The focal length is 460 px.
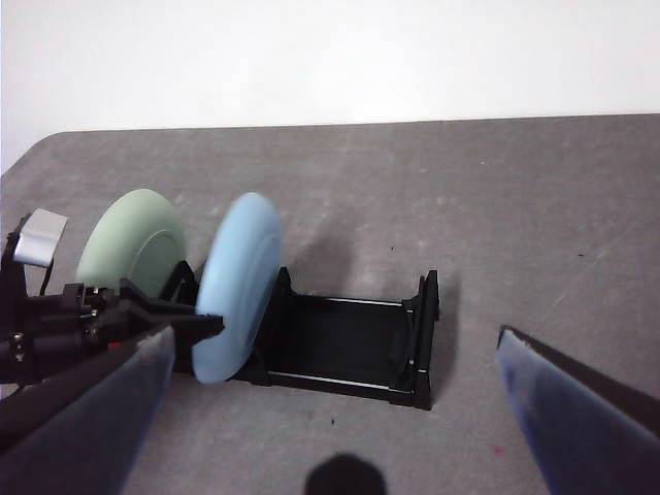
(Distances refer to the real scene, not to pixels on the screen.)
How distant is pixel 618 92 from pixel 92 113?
95.1cm

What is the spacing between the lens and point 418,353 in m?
0.432

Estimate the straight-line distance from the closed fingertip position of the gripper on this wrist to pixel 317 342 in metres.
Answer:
0.413

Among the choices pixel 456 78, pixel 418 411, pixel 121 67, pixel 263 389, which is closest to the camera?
pixel 418 411

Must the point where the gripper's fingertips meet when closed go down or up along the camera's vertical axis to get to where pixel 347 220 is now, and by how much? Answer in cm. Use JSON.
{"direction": "up", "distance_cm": 6.3}

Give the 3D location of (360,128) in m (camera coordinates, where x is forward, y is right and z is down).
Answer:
(0.819, 0.039, -0.207)

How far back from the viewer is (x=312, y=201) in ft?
2.334

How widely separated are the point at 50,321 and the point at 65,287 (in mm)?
39

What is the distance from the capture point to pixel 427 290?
47.6cm

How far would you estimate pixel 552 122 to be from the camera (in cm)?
73.9

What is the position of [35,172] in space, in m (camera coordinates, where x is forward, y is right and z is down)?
(0.898, -0.582, -0.141)

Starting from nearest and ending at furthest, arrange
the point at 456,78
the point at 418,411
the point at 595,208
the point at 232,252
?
1. the point at 232,252
2. the point at 418,411
3. the point at 595,208
4. the point at 456,78

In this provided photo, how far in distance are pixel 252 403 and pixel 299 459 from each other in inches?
3.25

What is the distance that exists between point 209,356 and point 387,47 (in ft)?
1.807

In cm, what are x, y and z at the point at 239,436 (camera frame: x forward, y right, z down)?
(48.4, -10.2, 19.8)

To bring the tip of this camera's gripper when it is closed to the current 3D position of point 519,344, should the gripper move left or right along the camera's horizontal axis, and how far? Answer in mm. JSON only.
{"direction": "right", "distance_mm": 46}

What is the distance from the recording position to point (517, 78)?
722 millimetres

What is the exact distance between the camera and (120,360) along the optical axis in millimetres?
102

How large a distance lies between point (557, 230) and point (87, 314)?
0.531 meters

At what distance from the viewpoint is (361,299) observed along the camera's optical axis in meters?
0.551

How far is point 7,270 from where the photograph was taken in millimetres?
356

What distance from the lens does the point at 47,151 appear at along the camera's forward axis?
37.29 inches

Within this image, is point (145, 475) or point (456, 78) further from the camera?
point (456, 78)

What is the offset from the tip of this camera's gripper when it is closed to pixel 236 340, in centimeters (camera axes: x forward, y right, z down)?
(28.9, -9.2, 6.0)

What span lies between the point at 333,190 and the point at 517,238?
0.278 m

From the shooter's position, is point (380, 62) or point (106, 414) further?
point (380, 62)

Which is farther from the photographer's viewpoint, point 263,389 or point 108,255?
point 263,389
